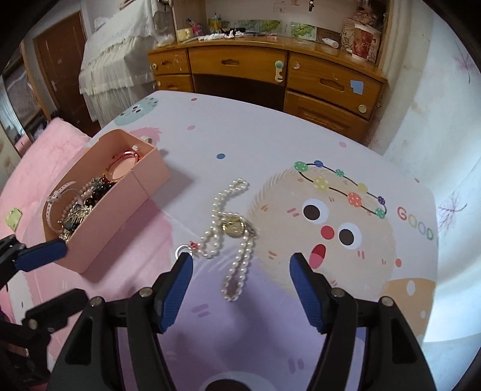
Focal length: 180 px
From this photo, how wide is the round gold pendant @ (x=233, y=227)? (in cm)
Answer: 2.1 cm
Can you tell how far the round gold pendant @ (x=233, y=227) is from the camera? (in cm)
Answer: 17.3 cm
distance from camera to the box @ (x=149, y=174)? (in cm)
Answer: 17.9 cm
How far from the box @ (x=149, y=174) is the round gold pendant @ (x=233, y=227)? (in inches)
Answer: 4.2 in
